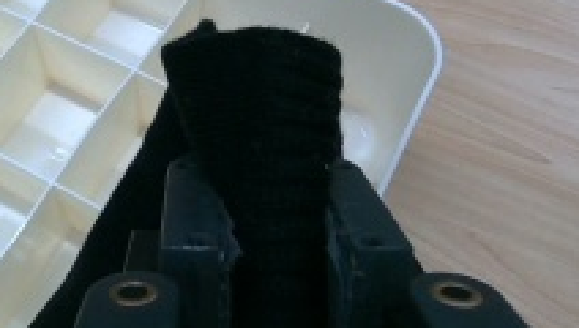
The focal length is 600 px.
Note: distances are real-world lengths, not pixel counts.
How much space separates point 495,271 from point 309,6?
150 millimetres

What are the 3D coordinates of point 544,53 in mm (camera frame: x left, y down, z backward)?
(-142, -63, -357)

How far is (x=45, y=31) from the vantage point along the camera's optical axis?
26.0cm

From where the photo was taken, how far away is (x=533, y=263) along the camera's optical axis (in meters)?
0.296

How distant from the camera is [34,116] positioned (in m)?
0.292

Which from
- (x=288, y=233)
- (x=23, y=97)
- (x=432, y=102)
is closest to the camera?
(x=288, y=233)

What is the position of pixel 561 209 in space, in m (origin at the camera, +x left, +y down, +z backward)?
(-0.131, 0.022, -0.312)

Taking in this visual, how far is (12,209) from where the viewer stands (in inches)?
10.56

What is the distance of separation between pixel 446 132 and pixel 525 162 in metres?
0.041

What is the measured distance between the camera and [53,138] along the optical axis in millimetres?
288

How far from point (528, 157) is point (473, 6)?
0.101 m

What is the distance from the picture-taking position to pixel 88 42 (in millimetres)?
317

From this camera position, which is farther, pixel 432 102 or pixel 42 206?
pixel 432 102

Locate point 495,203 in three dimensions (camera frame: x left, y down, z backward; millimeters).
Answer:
(-100, 19, -308)

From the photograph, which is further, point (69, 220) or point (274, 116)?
point (69, 220)

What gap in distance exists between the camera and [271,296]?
3.22 inches

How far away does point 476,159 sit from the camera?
31.9cm

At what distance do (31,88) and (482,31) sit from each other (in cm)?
25.3

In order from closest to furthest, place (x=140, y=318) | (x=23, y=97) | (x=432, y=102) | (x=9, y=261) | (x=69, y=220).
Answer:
(x=140, y=318) → (x=9, y=261) → (x=69, y=220) → (x=23, y=97) → (x=432, y=102)

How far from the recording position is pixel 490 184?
1.027ft

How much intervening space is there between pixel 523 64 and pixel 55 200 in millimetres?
263

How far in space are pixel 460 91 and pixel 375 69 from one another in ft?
0.244

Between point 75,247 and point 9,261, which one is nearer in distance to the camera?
point 9,261
